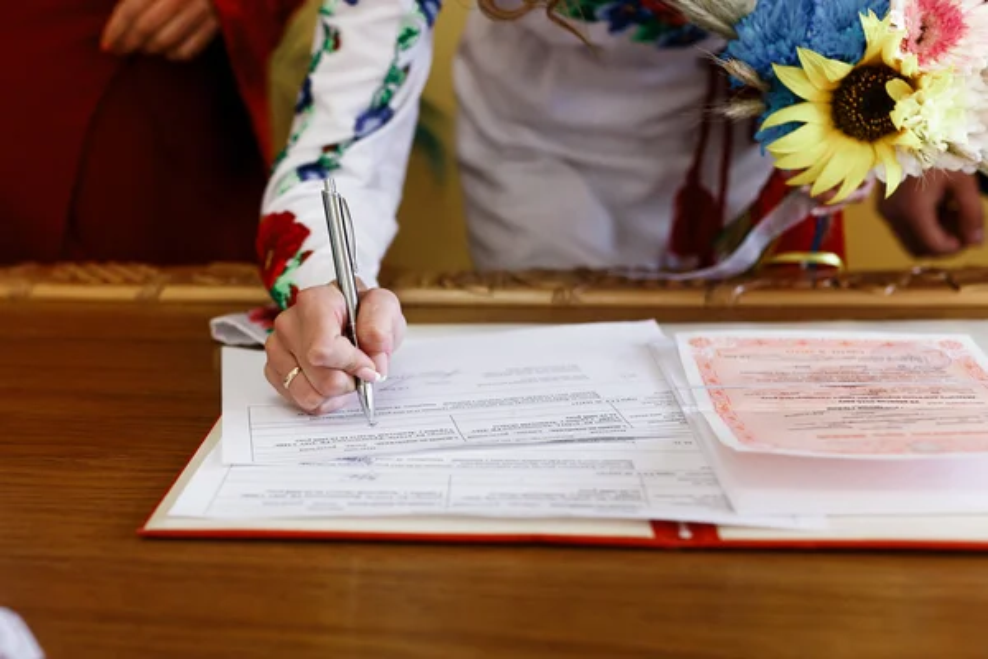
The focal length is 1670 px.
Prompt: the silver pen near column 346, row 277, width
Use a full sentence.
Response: Side to side, the width of the silver pen near column 346, row 277 is about 0.4 inches.

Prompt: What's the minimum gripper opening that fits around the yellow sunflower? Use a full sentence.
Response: A gripper closing on the yellow sunflower needs an opening of about 4.0 inches.

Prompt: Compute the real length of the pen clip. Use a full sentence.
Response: In real life, the pen clip is about 1.7 inches long.

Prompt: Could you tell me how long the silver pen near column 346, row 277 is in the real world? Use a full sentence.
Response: The span of the silver pen near column 346, row 277 along its longest direction is 5.2 inches.

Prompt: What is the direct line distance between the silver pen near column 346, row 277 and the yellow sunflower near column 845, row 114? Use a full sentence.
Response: The vector from the silver pen near column 346, row 277 to the yellow sunflower near column 845, row 114 has a length of 11.0 inches.

